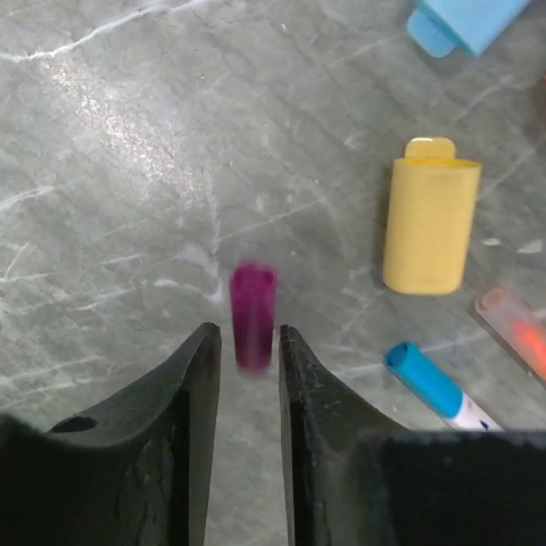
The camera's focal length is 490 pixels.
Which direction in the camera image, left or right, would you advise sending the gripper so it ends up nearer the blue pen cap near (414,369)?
right
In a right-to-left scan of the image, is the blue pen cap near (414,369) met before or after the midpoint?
before
